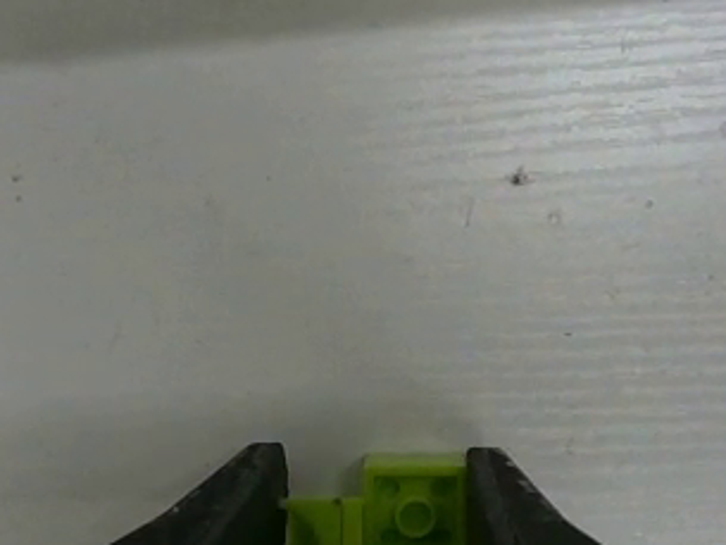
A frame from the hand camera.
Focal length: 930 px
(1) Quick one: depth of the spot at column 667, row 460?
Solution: 0.148 m
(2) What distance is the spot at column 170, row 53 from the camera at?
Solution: 0.155 m
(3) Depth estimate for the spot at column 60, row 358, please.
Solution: 0.154 m
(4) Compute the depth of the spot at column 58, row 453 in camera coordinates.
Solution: 0.154 m
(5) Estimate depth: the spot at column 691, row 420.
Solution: 0.148 m
